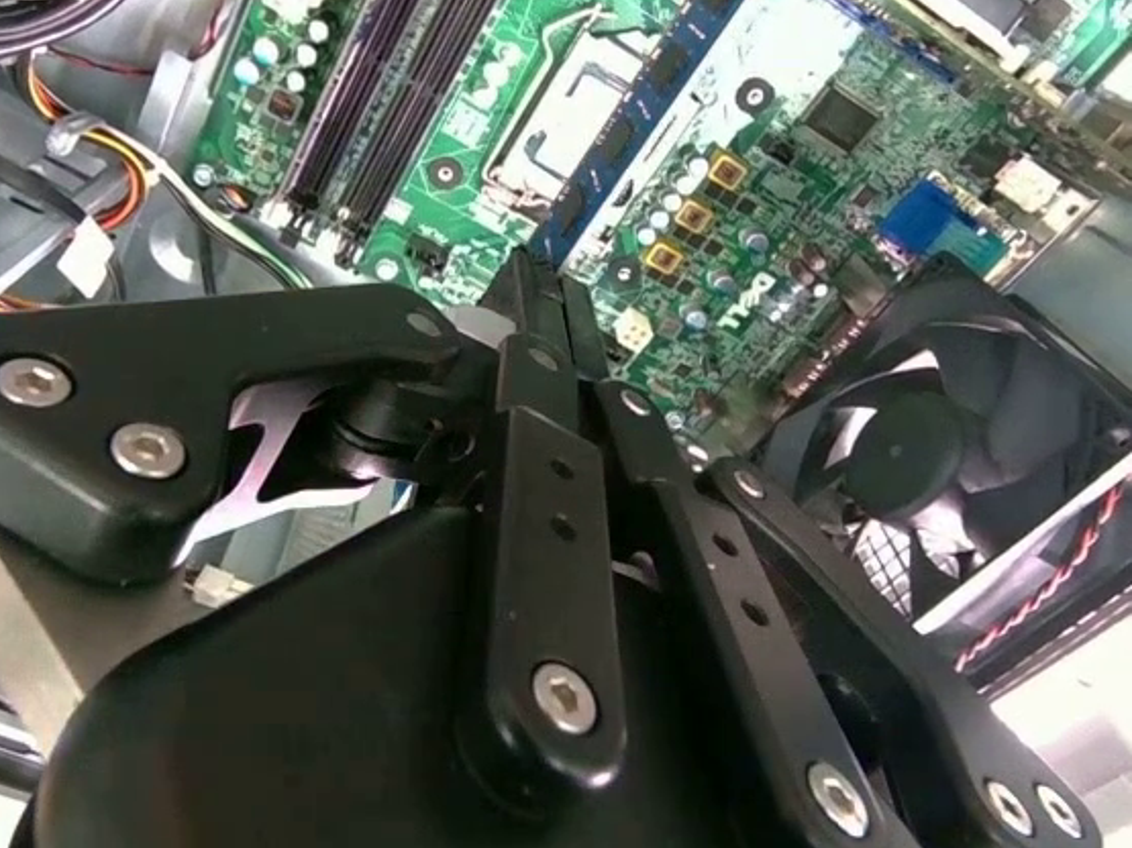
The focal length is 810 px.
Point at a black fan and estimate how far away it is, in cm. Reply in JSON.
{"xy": [953, 431], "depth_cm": 20.6}
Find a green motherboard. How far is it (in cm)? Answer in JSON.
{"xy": [843, 141], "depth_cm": 27.0}
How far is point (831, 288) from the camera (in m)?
0.300
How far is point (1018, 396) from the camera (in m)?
0.198
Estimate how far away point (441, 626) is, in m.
0.074
